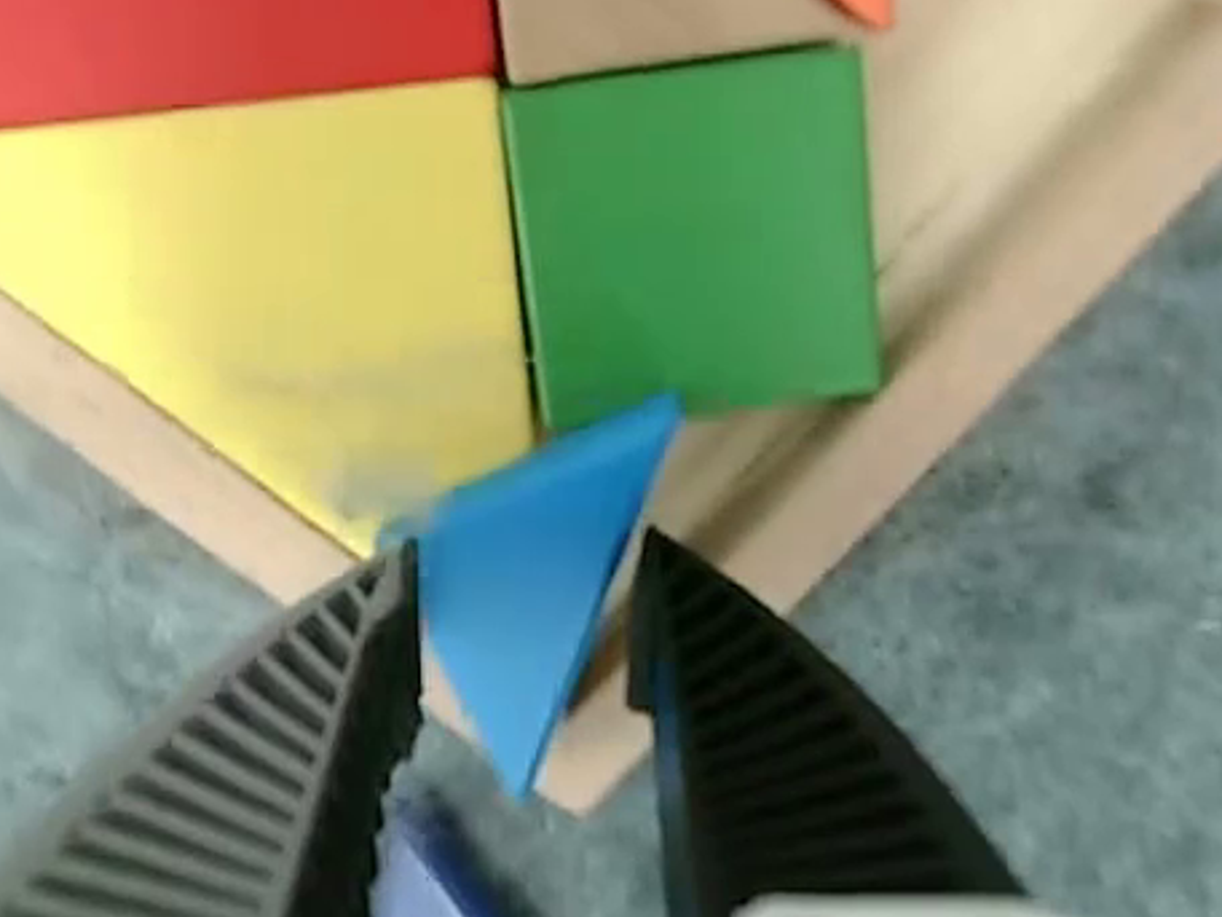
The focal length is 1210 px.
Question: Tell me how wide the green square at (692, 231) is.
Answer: About 3.6 centimeters.

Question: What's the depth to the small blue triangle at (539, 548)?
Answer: About 12.1 centimeters.

